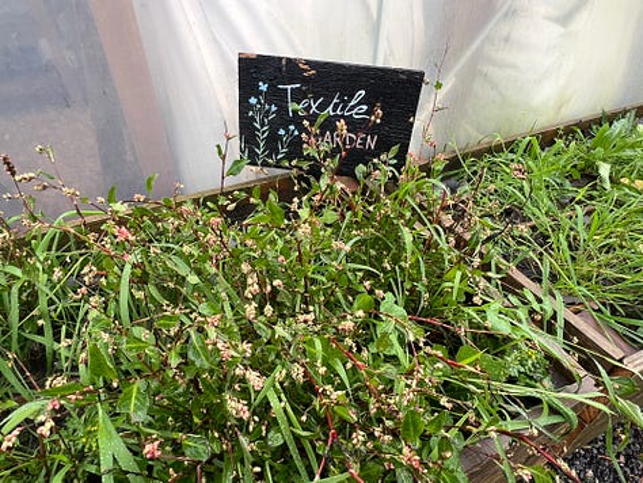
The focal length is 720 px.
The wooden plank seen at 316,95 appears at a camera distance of 44.1in.
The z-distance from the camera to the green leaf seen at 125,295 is 34.6in.
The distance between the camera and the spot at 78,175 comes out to 44.8in.
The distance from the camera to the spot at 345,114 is 45.2in.
